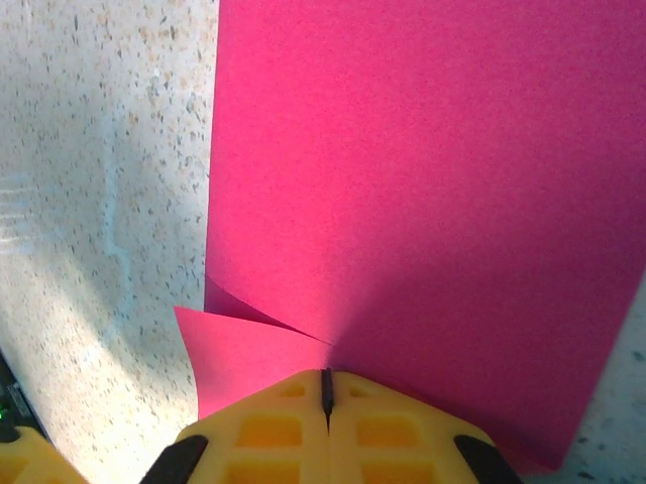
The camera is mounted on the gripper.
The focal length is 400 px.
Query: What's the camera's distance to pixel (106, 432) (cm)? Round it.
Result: Around 21 cm.
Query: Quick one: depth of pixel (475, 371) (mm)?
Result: The depth is 71 mm.
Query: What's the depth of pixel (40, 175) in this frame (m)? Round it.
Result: Pixel (40, 175) sits about 0.21 m away.
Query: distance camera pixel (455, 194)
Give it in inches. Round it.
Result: I'd say 3 in.
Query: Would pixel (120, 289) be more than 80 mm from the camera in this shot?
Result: Yes
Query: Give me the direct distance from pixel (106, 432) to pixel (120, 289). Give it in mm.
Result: Roughly 100 mm in a straight line.
